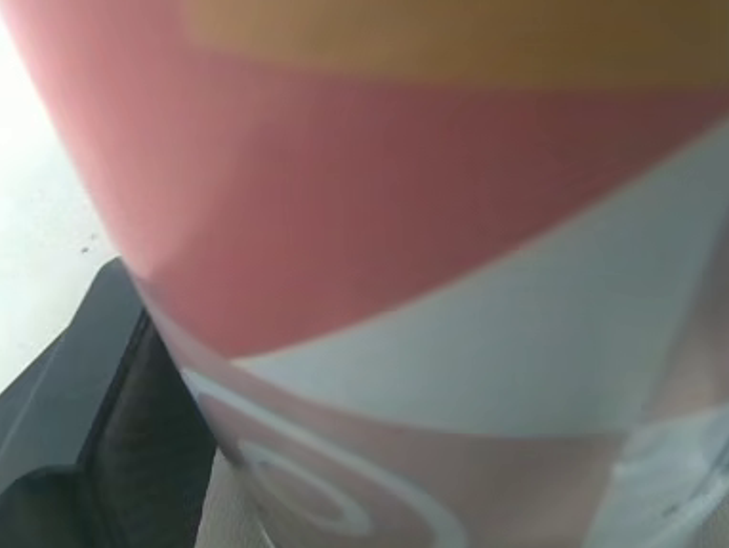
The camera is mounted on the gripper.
From the camera's point of view, how much farther is the point at 6,321 than the tube located at 514,146? Answer in mm.
Answer:
74 millimetres
From this vantage point, how far off is the point at 275,113? Answer in mm.
Answer:
44 millimetres
Distance of the point at 581,33 from camera < 70 millimetres? Yes or no?
Answer:
yes
Say the depth of the point at 65,350. Answer in mm.
Answer:
66 millimetres
Is the gap between the camera and the point at 119,543 smaller than 100 millimetres? Yes or no?
Answer:
yes
